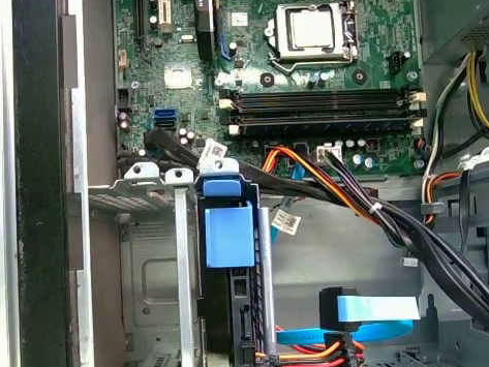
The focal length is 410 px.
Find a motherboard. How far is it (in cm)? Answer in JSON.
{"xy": [252, 61], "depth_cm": 32.7}
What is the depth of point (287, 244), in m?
0.338
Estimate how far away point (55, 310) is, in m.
0.159
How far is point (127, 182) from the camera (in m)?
0.187
